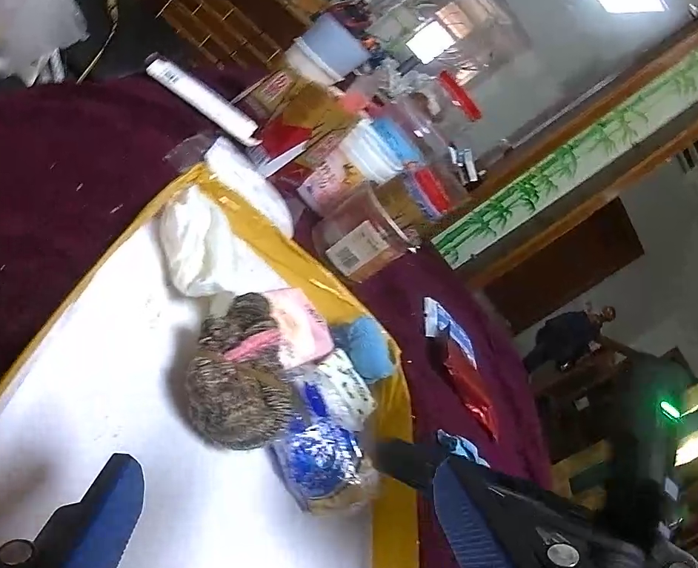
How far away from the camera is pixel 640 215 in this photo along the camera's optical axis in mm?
4400

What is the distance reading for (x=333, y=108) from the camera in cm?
43.7

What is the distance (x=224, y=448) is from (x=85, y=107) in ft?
0.877

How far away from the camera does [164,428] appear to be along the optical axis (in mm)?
200

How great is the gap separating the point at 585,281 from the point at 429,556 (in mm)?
5291

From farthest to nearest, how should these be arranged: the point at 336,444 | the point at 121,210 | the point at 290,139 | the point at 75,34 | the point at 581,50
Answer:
the point at 581,50, the point at 75,34, the point at 290,139, the point at 121,210, the point at 336,444

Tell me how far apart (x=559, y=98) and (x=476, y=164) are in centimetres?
39.3

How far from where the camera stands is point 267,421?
20.9cm

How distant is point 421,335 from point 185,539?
1.433ft

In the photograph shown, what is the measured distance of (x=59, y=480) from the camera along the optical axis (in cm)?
14.1

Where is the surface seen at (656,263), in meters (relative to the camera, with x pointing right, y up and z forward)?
(3.702, 0.356, 4.549)

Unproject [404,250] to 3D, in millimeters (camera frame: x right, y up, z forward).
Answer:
(58, 35, 469)

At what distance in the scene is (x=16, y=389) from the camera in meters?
0.145

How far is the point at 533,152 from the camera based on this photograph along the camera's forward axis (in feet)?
4.241

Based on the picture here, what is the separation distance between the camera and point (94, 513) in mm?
75

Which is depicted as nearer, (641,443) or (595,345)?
(641,443)

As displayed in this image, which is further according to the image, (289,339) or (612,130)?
(612,130)

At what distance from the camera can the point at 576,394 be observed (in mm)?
3507

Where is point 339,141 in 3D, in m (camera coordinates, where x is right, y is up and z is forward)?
(-0.007, 0.154, 0.476)

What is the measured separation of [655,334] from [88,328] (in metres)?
6.186

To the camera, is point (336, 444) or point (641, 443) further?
point (336, 444)

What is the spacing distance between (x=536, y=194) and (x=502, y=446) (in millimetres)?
1118

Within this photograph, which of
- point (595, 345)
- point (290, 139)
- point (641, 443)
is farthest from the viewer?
point (595, 345)
